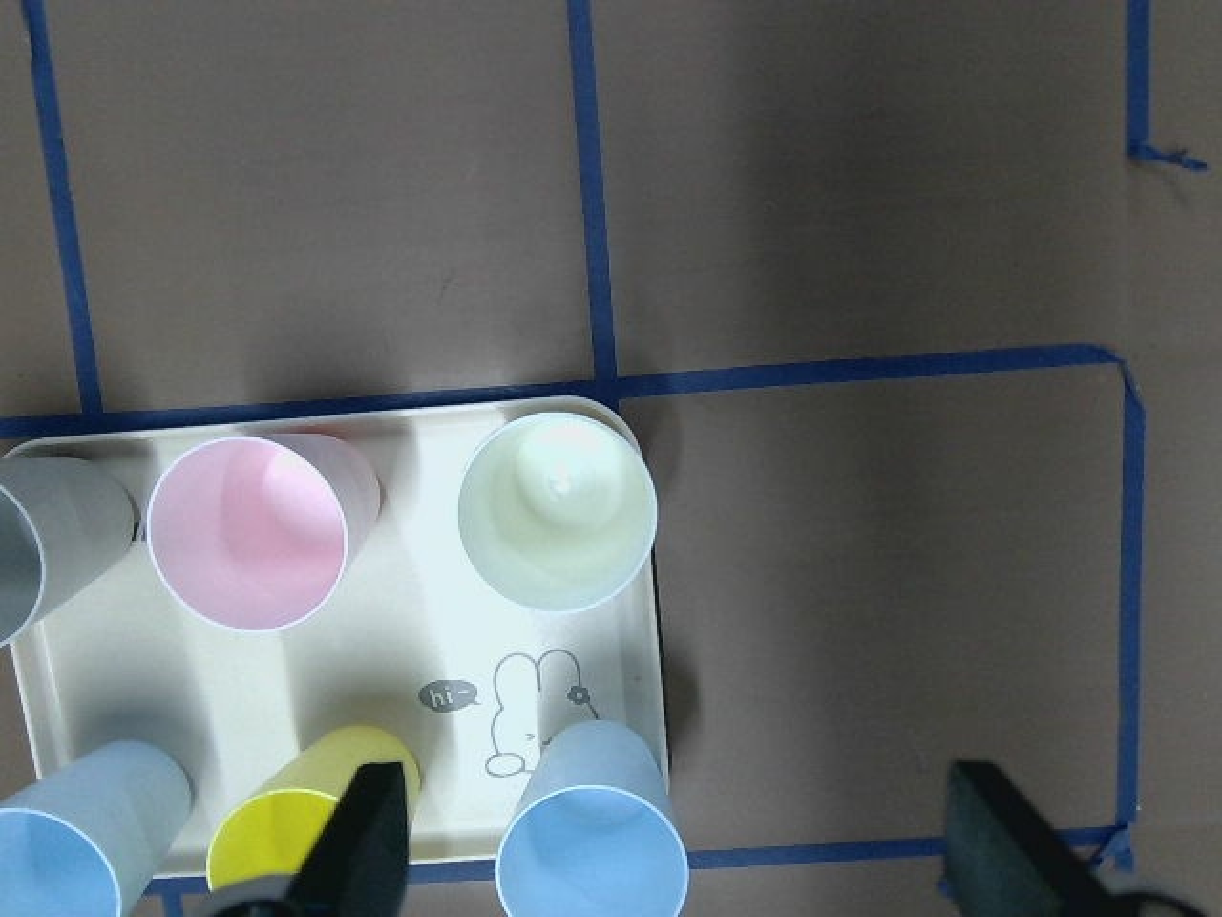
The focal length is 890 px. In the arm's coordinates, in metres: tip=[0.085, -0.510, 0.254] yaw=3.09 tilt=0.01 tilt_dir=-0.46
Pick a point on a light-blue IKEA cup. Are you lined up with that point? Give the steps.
Light-blue IKEA cup: at (86, 835)
Going straight down, the gripper lands at: (653, 526)
Gap right in the image ~ -0.230 m
Gap up in the image ~ -0.108 m
Image right, in the arm's axes = (cos(yaw), sin(yaw)) = (cos(3.09), sin(3.09)) = (-0.999, 0.052)
Image up, in the arm's axes = (-sin(yaw), cos(yaw)) = (-0.052, -0.999)
Move = gap right * image right + gap up * image up = -0.230 * (-0.999, 0.052) + (-0.108) * (-0.052, -0.999) = (0.235, 0.096) m
Goal = tip + move = (0.085, -0.510) + (0.235, 0.096) = (0.320, -0.414) m
Length of the move = sqrt(0.235**2 + 0.096**2) = 0.254 m
Lined up (within 0.02 m)? 0.254 >= 0.02, so no
